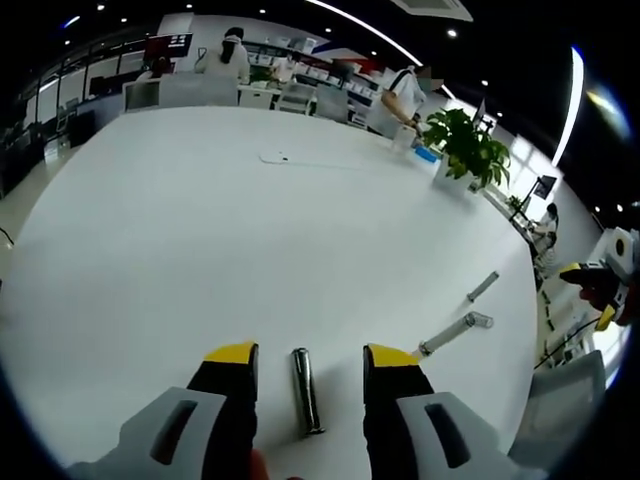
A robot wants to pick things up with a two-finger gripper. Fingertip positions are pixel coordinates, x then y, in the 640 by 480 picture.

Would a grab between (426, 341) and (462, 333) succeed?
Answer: Yes

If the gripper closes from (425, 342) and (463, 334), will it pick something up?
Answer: Yes

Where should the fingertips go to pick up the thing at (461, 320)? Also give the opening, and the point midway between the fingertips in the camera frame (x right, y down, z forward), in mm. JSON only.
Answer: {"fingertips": [[438, 322], [450, 351]], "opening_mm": 29, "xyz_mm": [109, 74, 143]}

